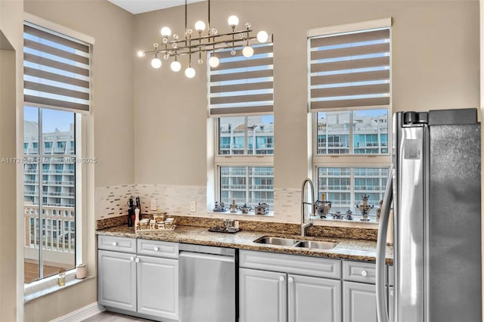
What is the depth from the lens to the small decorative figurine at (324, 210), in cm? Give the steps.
Edges: (322, 200), (322, 218)
Actual size across the line of sight ≈ 16.0 cm
Size in the image = 218 − 200 = 18 px
Focal length ≈ 390 px
Distance from the camera = focal length × actual size / size in the image = 390 × 16.0 / 18 = 346.7 cm
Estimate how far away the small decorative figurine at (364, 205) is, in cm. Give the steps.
Edges: (362, 197), (369, 219)
Actual size across the line of sight ≈ 20.9 cm
Size in the image = √((369 − 362)² + (219 − 197)²) = 23 px
Distance from the camera = focal length × actual size / size in the image = 390 × 20.9 / 23 = 354.4 cm
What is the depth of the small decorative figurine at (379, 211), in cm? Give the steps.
Edges: (380, 199), (377, 220)
Actual size across the line of sight ≈ 18.4 cm
Size in the image = √((380 − 377)² + (220 − 199)²) = 21 px
Distance from the camera = focal length × actual size / size in the image = 390 × 18.4 / 21 = 341.7 cm
